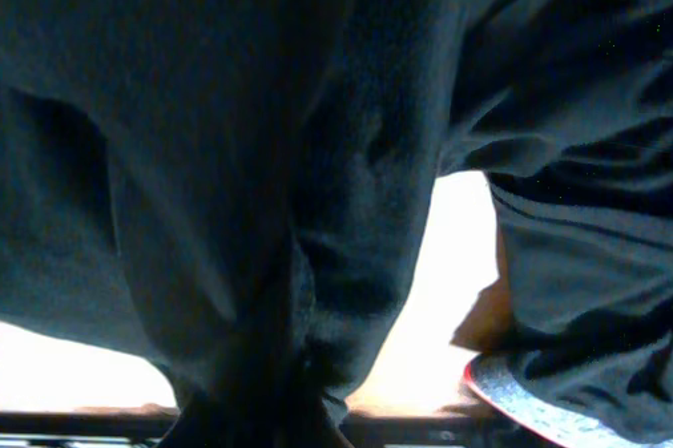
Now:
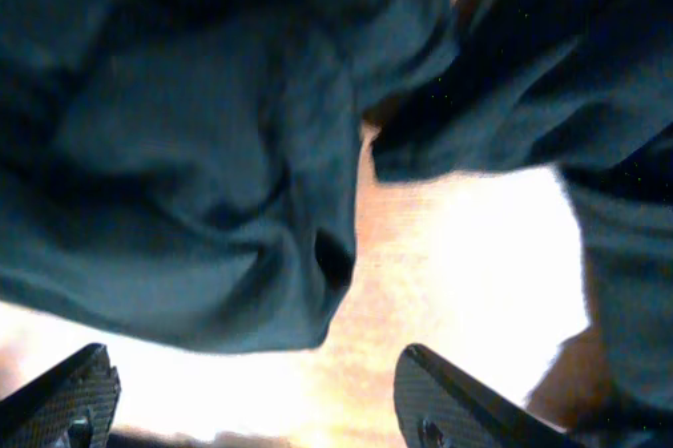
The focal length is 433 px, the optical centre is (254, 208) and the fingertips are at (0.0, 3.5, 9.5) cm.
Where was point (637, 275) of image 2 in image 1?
[537, 248]
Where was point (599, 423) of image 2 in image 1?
[503, 346]
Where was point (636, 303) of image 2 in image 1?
[534, 266]
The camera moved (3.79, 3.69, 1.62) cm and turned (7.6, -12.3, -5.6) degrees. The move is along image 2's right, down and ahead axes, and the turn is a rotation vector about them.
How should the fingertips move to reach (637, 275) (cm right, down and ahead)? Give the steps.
In image 1: (537, 248)
Lens distortion: small
With the camera's turn undone = (537, 248) rotated by (-7.6, 12.3, 5.6) degrees = (696, 360)
Disparity in y = 360 - 275 = 85 px
Pixels from centre = 360 - 208 = 152 px
Depth = (focal length * move down - pixels from centre * move ahead) / disparity = (433 * 3.69 - 152 * 1.62) / 85 = (1597.77 - 246.24) / 85 = 1351.53 / 85 = 15.9 cm
Right of the camera ≈ 14.3 cm
Down from the camera ≈ 2.5 cm
From the fingertips = (right, down, depth) - fingertips = (14.3, 2.5, 15.9) - (0.0, 3.5, 9.5) = (14.3, -1.0, 6.4) cm
Would the fingertips close on that exact spot? no
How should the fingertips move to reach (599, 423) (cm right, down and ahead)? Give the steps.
In image 1: (503, 346)
Lens distortion: small
With the camera's turn undone = (503, 346) rotated by (-7.6, 12.3, 5.6) degrees = (647, 479)
Disparity in y = 479 - 423 = 56 px
Pixels from centre = 479 - 208 = 271 px
Depth = (focal length * move down - pixels from centre * move ahead) / disparity = (433 * 3.69 - 271 * 1.62) / 56 = (1597.77 - 439.02) / 56 = 1158.75 / 56 = 20.7 cm
Right of the camera ≈ 16.7 cm
Down from the camera ≈ 10.4 cm
From the fingertips = (right, down, depth) - fingertips = (16.7, 10.4, 20.7) - (0.0, 3.5, 9.5) = (16.7, 6.9, 11.2) cm
Would the fingertips close on that exact spot? no
